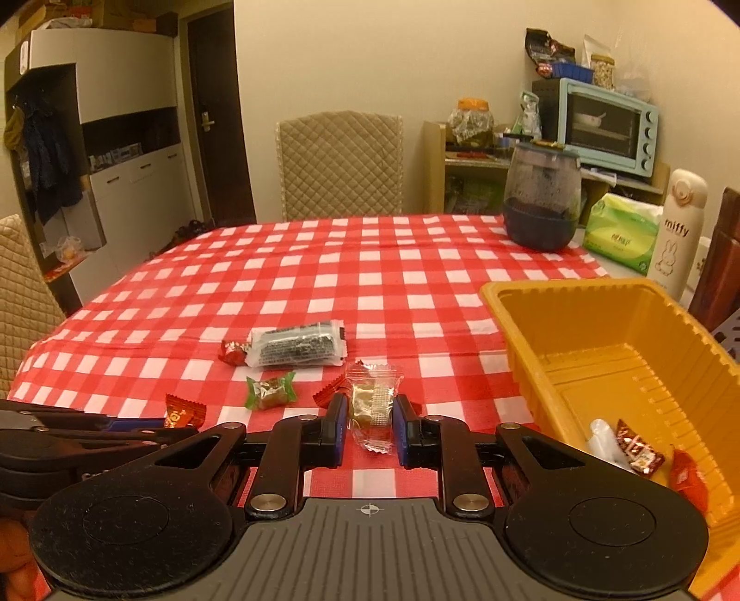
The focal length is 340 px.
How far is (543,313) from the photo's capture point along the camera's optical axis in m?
0.271

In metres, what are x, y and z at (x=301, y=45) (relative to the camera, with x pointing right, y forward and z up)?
(-0.264, 0.994, 1.042)

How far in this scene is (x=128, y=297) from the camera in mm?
423

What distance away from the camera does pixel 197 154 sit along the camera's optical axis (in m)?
2.578

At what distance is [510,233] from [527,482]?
504 millimetres

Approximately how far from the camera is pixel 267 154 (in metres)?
1.241

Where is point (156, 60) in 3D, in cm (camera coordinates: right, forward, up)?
(-171.9, 176.6, 207.6)

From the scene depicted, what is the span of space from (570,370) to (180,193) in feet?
10.154

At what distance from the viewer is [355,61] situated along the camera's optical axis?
1.030 meters

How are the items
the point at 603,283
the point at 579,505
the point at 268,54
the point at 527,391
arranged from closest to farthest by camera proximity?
the point at 579,505, the point at 527,391, the point at 603,283, the point at 268,54

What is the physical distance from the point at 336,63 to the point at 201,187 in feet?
7.305

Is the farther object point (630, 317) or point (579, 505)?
point (630, 317)

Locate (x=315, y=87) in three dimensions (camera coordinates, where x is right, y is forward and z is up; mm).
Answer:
(-209, 1090, 883)

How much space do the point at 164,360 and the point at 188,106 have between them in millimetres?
3077

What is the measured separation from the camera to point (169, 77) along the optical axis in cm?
200.7

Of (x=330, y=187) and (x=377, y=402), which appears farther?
(x=330, y=187)

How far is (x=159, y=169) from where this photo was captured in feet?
7.125

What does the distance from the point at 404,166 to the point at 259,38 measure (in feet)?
2.662

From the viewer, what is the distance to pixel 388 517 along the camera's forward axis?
5.4 cm

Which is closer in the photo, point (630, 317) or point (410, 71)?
point (630, 317)

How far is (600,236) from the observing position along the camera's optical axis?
46.2 centimetres

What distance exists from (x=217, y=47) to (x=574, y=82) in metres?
2.842

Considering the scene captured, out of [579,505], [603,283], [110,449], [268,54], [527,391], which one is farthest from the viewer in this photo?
[268,54]
